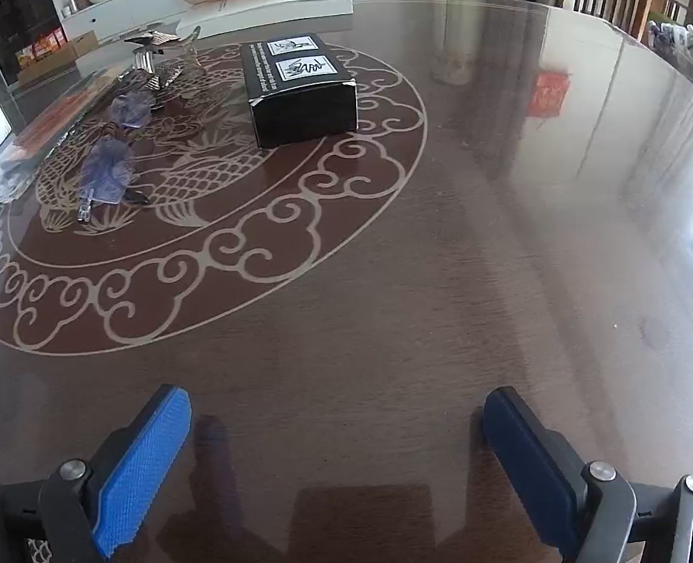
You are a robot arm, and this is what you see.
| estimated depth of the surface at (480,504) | 10 centimeters |
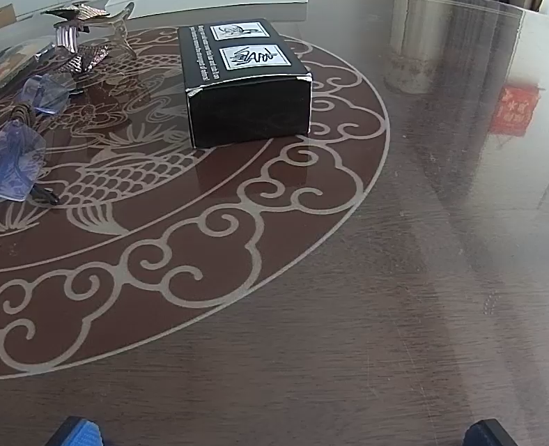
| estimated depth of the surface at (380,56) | 29 centimeters |
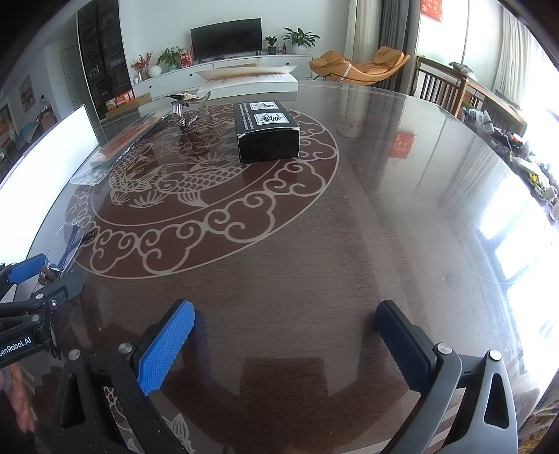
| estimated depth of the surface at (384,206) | 16 centimeters |
